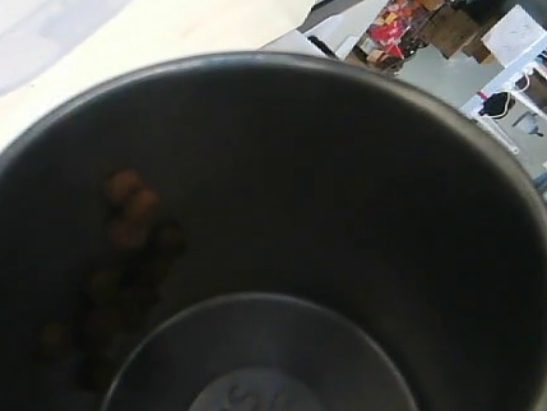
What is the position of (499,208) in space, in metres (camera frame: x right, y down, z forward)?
(0.033, 0.000, 0.095)

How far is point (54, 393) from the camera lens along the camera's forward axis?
4.01 inches

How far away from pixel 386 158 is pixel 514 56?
4558 millimetres

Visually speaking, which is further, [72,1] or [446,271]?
[72,1]

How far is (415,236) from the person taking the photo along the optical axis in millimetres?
110

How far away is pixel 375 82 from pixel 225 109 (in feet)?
0.09

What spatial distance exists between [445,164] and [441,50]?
16.503ft

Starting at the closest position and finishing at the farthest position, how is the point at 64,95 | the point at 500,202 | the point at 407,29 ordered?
the point at 500,202
the point at 64,95
the point at 407,29

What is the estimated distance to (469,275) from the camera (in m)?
0.10

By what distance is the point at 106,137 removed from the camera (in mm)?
108

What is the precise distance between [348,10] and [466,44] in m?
4.06

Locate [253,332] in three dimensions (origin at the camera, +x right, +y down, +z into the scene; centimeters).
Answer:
(-0.3, 1.8, 9.3)

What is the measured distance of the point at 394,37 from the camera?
16.047 feet

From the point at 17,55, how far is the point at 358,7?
973 mm

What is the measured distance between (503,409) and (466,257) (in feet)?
0.07

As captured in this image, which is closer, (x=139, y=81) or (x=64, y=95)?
(x=139, y=81)

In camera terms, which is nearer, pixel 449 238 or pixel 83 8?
pixel 449 238

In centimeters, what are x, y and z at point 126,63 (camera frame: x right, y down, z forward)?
(-13.7, -13.3, 57.1)

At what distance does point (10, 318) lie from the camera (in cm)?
9.7

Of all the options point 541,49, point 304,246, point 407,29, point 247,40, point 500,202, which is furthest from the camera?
point 407,29

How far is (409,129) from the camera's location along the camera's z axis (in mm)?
103

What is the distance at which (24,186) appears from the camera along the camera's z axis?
0.327ft

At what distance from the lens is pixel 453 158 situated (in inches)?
3.94
